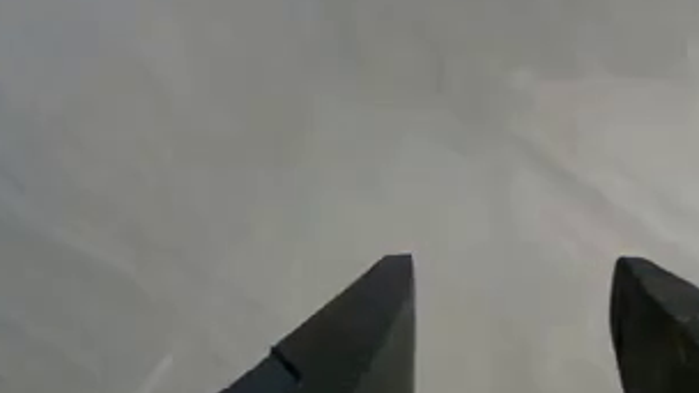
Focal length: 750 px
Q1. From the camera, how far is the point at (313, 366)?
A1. The distance between the lens and the point at (313, 366) is 7.4cm.

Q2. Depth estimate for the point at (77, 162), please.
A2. The point at (77, 162) has a depth from the camera of 22.0cm.

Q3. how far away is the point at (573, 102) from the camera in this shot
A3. The z-distance from the camera to the point at (573, 102) is 18.9cm.

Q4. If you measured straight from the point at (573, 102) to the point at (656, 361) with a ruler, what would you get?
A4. Measured in 3D, the distance from the point at (573, 102) to the point at (656, 361) is 11.3cm.

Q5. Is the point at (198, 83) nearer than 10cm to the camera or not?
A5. Nope.

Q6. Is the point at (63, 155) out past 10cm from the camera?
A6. Yep.

